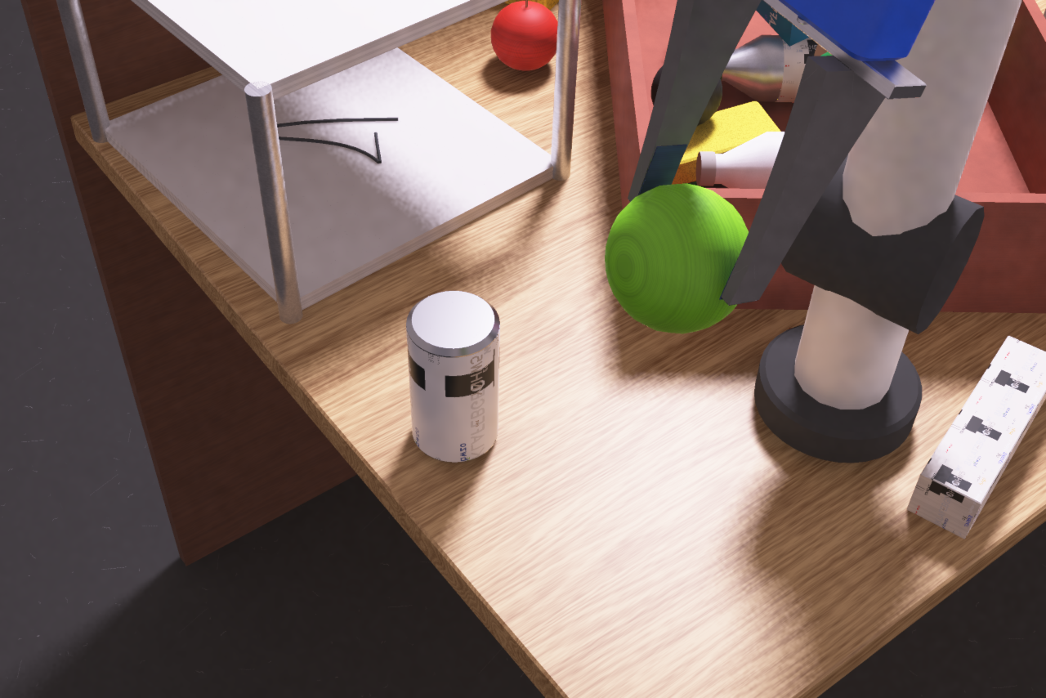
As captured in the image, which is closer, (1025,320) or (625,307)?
(625,307)

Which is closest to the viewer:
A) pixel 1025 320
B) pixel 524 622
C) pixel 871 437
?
pixel 524 622

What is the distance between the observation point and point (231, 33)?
95.0cm

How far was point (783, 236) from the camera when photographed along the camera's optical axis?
1.737ft

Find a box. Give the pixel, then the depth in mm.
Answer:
(981, 439), 926 mm

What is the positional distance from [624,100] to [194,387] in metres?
0.711

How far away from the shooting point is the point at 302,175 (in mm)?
1170

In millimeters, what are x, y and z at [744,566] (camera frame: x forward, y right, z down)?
(893, 157, 154)

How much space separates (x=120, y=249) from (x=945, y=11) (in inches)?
37.60

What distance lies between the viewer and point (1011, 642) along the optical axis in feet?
5.679

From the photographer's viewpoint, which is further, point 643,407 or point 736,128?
point 736,128

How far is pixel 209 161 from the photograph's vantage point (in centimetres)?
118.1

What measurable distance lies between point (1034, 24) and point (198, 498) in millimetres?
1174

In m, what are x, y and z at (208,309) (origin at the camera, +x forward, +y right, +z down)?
(1.519, -0.377, -0.048)

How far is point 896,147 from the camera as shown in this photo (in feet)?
2.592

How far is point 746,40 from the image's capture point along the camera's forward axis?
54.11 inches

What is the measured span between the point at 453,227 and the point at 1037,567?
1.135 metres

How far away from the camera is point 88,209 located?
1.328 metres
